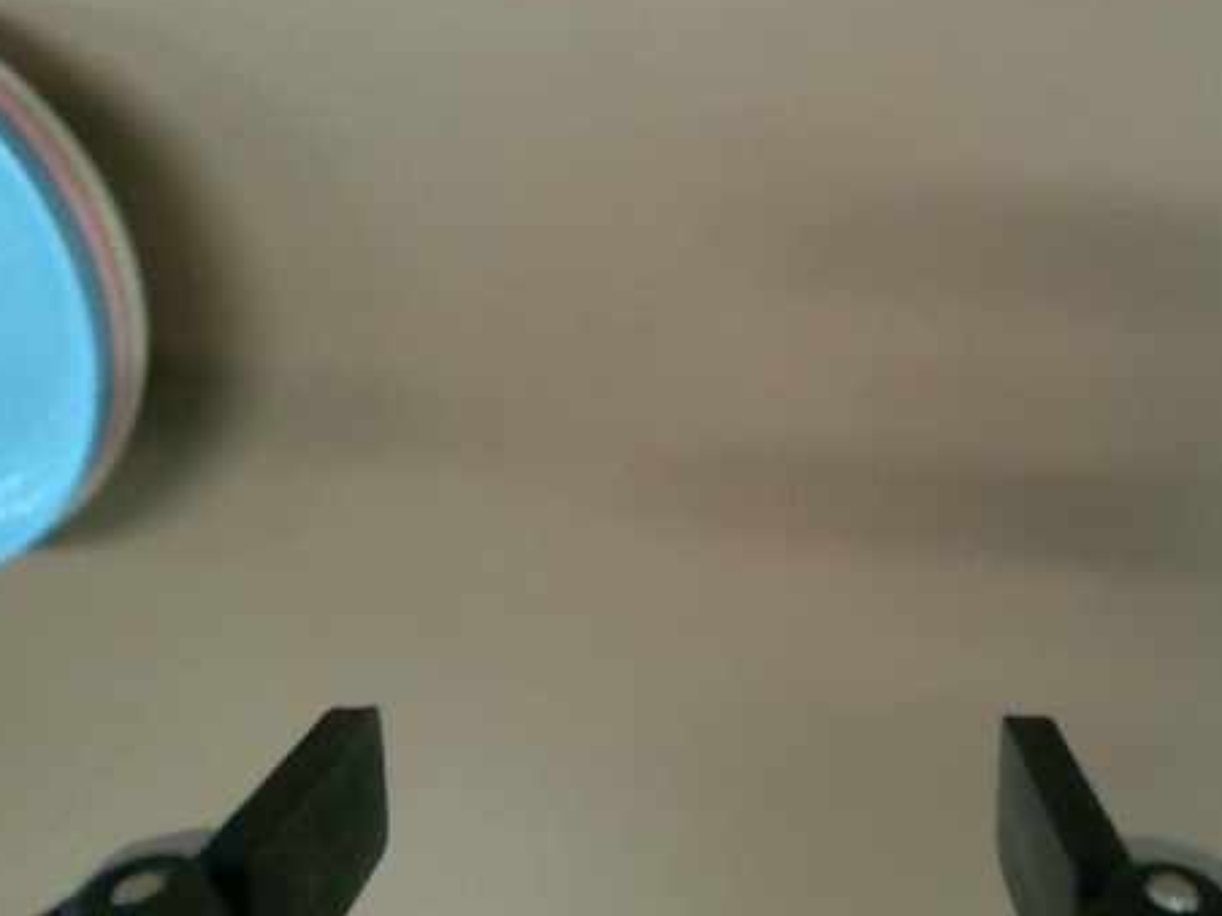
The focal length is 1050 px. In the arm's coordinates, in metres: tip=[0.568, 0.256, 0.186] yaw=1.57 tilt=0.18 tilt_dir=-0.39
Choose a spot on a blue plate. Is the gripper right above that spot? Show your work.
Blue plate: at (1, 315)
Spot straight below the gripper: (771, 377)
Error right in the image ~ -0.254 m
Error up in the image ~ 0.025 m
Image right, in the arm's axes = (cos(yaw), sin(yaw)) = (cos(1.57), sin(1.57)) = (0.001, 1.000)
Image up, in the arm's axes = (-sin(yaw), cos(yaw)) = (-1.000, 0.001)
Move = error right * image right + error up * image up = -0.254 * (0.001, 1.000) + 0.025 * (-1.000, 0.001) = (-0.025, -0.254) m
Target = tip + move = (0.568, 0.256) + (-0.025, -0.254) = (0.543, 0.002) m
Distance to move = sqrt((-0.025)**2 + (-0.254)**2) = 0.255 m
Lined up (within 0.02 m)? 0.255 >= 0.02, so no
